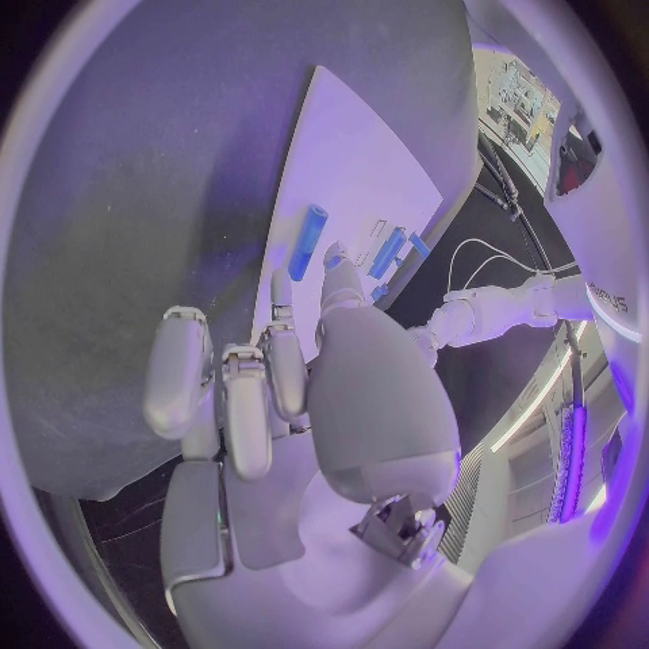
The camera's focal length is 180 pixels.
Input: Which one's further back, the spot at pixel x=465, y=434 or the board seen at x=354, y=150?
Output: the spot at pixel x=465, y=434
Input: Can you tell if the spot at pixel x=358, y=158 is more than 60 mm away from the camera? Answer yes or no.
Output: yes
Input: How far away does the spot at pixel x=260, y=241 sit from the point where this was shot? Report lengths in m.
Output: 0.12 m
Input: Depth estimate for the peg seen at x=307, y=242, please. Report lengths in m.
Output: 0.12 m
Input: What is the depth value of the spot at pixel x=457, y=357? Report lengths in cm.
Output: 86 cm
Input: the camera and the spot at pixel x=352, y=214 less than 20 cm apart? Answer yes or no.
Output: yes
